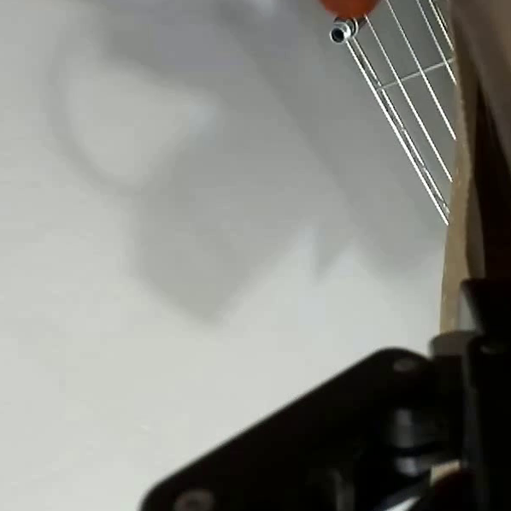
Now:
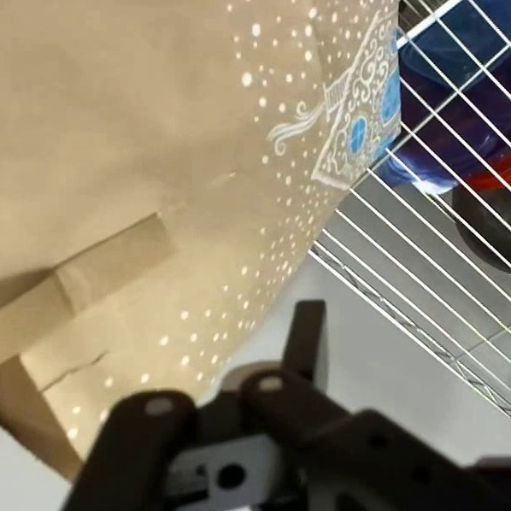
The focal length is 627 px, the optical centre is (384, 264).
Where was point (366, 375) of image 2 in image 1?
[379, 235]
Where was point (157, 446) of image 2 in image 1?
on the gripper
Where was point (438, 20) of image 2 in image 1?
out of view
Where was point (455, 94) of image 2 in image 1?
out of view
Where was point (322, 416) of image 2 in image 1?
on the gripper
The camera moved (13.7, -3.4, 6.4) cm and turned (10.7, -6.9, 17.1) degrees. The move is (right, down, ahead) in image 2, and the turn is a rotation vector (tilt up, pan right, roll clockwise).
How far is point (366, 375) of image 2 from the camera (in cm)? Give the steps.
In image 1: (379, 235)
Lens distortion: small
Without the rotation = (379, 235) rotated by (-10.7, 6.9, -17.1) degrees = (463, 343)
Parallax in x = 463 − 366 = 97 px
Pixels from centre = 463 − 384 = 79 px
Depth = (focal length × move right − pixels from centre × move ahead) / parallax = (627 × 13.7 − 79 × 6.4) / 97 = (8589.9 − 505.6) / 97 = 8084.3 / 97 = 83.3 cm
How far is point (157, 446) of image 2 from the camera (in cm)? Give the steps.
In image 1: it moves with the camera, so can't triangulate
Depth ≈ 9.7 cm
